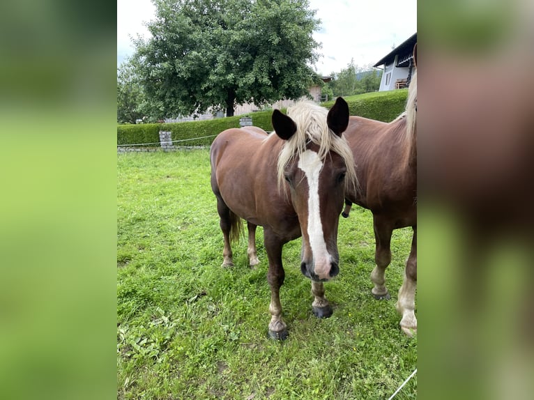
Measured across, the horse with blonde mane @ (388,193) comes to 0.50 m.
